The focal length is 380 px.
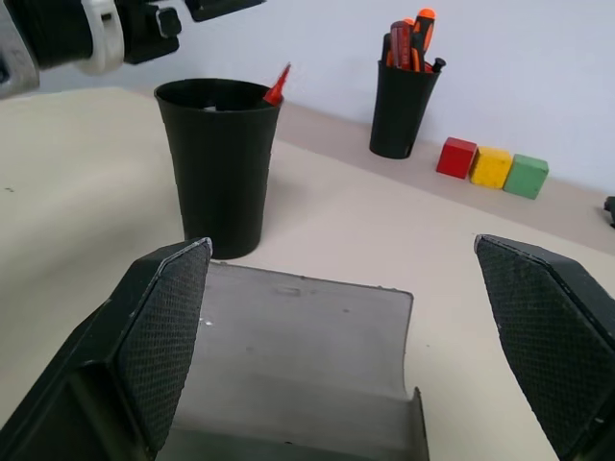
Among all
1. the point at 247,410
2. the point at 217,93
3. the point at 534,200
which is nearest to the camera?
the point at 247,410

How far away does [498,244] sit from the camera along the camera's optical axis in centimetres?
9.1

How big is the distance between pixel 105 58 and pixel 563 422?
0.215 m

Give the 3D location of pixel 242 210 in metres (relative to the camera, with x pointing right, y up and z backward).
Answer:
(-0.042, 0.013, -0.261)

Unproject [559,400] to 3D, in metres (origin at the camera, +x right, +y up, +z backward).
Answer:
(0.046, -0.030, -0.067)

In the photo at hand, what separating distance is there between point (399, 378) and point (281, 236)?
15.5cm

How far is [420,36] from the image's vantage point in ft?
1.511

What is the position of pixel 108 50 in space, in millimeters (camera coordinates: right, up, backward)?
(-94, 86, -179)

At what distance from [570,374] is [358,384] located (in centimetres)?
14.3

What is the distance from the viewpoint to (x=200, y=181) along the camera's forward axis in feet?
0.793

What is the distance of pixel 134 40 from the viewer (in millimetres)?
190

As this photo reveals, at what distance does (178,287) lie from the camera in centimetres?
7.9

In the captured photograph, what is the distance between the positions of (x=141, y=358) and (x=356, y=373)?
0.522 feet

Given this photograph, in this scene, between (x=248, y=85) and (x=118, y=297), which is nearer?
(x=118, y=297)

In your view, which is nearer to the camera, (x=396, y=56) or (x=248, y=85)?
(x=248, y=85)

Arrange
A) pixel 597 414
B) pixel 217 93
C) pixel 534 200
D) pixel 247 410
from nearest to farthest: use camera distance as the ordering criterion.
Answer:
pixel 597 414
pixel 247 410
pixel 217 93
pixel 534 200

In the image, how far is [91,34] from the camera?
0.169m

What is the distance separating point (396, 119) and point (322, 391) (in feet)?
1.284

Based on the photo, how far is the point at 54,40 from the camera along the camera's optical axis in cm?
15.8

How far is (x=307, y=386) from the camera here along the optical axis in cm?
19.2

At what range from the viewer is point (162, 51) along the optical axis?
8.38 inches

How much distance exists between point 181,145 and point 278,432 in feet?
0.540

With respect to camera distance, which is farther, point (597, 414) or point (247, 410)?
point (247, 410)
